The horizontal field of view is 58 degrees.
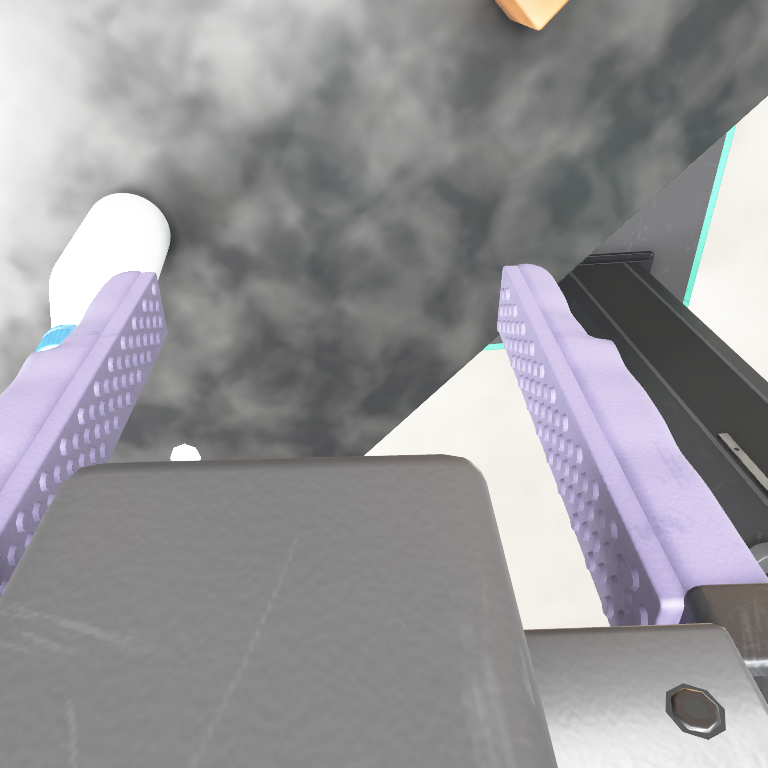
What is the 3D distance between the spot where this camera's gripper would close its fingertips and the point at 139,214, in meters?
0.259

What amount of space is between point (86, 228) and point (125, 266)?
0.044 metres

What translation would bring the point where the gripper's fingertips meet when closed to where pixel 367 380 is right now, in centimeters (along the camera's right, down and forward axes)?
(0.1, 1.8, 33.2)

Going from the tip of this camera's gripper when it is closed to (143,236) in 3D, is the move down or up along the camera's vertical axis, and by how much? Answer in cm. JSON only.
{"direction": "up", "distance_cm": 5.8}

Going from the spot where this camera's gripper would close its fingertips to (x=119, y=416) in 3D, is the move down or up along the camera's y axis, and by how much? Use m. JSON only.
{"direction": "down", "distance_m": 0.027}

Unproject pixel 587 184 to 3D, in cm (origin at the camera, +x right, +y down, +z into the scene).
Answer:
(13.0, -12.7, 43.9)

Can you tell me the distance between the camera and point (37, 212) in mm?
403

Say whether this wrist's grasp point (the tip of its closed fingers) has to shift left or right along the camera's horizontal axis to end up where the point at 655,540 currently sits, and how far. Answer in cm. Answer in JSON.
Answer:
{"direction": "right", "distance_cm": 4.7}

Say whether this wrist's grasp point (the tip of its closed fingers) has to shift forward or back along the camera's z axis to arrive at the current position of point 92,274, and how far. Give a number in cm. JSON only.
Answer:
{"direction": "forward", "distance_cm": 15.3}

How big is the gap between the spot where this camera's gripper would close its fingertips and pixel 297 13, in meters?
0.267

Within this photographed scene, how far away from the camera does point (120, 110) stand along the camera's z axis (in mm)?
379

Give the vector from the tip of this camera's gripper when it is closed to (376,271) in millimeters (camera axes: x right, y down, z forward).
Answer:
(8, -54, 286)

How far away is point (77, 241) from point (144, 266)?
0.034m

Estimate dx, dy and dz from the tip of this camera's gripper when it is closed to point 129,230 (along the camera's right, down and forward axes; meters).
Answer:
(-0.121, -0.060, 0.194)

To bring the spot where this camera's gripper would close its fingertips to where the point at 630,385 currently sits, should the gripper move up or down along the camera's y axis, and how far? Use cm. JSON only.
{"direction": "down", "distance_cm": 2.1}

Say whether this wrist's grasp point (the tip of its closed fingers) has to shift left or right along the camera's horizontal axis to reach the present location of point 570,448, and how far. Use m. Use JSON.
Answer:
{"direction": "right", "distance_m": 0.043}

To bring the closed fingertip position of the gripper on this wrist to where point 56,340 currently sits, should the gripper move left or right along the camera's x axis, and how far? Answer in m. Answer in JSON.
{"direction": "left", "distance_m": 0.120}

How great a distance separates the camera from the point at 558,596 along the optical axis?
1.999 m

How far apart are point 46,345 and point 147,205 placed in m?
0.149

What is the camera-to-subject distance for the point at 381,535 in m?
0.044
